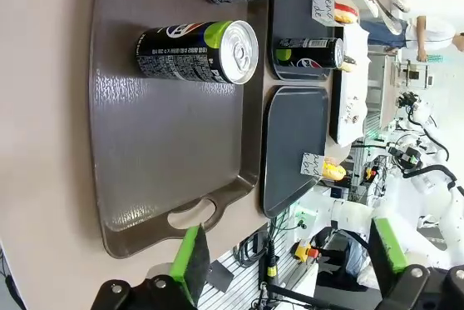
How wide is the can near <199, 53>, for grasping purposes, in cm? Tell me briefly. The estimated width of the can near <199, 53> is 4.8 cm.
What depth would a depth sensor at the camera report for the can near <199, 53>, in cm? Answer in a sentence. Seen from the camera, the can near <199, 53> lies at a depth of 22.4 cm.
